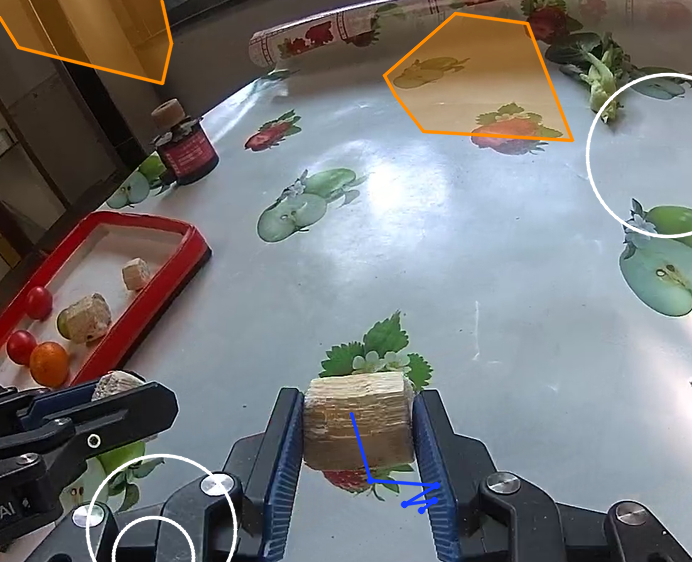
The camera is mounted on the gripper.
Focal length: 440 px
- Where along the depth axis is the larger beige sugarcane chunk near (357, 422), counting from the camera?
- That's 11.4 centimetres.
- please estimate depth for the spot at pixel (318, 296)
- I'd say 26.5 centimetres.
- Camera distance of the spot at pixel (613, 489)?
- Roughly 13.5 centimetres from the viewpoint.
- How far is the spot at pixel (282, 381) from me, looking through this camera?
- Approximately 22.9 centimetres.
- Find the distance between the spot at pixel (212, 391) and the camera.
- It's roughly 24.0 centimetres from the lens.
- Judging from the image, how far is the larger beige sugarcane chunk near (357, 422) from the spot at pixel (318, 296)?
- I'd say 15.5 centimetres.
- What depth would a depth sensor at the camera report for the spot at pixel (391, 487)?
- Estimated at 17.1 centimetres.
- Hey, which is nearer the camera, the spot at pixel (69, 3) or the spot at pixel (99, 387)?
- The spot at pixel (99, 387), I think.
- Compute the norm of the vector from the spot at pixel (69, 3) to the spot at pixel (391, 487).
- About 210.5 centimetres, straight-line.
